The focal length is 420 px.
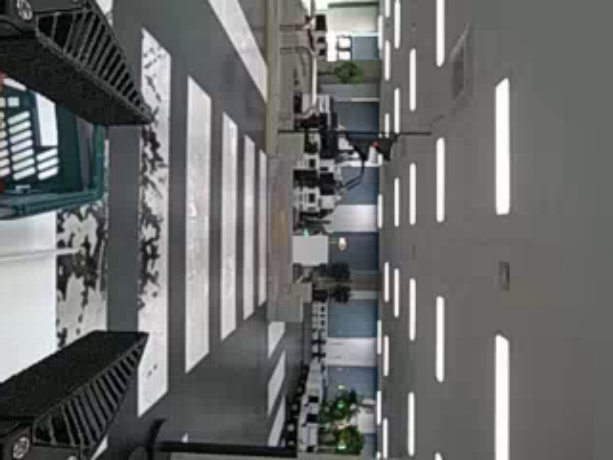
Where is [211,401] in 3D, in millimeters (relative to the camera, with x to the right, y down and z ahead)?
(-858, 1551, 3725)

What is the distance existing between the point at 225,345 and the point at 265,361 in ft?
8.01

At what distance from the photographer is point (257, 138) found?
18.850ft

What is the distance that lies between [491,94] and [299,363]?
9.54 metres

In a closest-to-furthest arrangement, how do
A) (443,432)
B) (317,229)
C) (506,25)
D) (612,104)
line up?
(612,104), (506,25), (443,432), (317,229)

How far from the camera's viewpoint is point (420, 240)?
7989mm

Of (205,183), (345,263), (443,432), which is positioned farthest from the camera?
(345,263)

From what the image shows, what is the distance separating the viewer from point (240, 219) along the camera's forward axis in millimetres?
4769

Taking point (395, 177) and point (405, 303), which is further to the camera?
point (395, 177)

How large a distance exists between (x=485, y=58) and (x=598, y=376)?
3.41 m

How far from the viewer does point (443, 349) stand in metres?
6.17

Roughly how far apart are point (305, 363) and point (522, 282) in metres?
11.01

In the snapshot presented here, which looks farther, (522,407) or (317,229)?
(317,229)

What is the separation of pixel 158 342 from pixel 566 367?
8.966 ft

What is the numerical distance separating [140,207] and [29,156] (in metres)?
2.09

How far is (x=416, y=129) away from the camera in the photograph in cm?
830.6

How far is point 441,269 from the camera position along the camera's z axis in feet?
20.78

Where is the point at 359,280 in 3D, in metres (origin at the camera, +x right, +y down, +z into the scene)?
(1.932, 1.874, 15.434)

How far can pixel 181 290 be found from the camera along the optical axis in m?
2.99

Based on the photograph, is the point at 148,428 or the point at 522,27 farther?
the point at 522,27

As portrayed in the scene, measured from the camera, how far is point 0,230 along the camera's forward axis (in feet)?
1.60

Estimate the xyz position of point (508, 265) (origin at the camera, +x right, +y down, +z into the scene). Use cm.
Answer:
(185.9, 32.7, 386.6)

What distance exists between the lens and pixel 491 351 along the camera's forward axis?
4.23 metres
